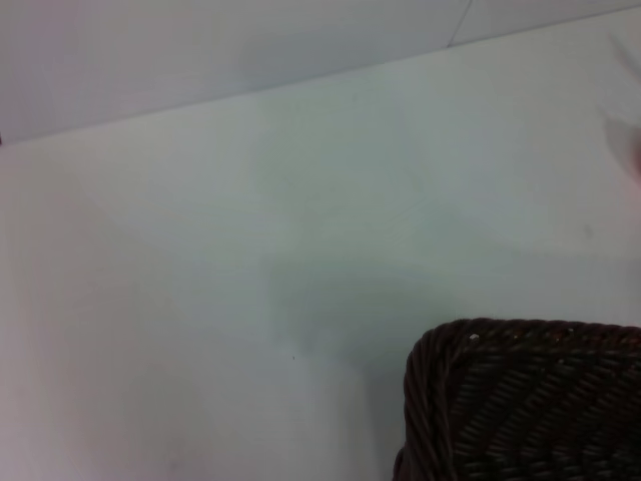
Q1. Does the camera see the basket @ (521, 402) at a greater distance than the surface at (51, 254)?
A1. nope

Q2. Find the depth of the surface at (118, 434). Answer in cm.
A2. That's 29.4 centimeters.

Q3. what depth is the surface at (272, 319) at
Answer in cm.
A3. About 35.1 centimeters.

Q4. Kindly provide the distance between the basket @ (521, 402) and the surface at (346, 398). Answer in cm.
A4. 9.1 centimeters

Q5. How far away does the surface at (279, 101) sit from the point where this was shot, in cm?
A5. Roughly 45.9 centimeters from the viewpoint.

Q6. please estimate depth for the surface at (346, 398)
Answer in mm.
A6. Somewhere near 333 millimeters.

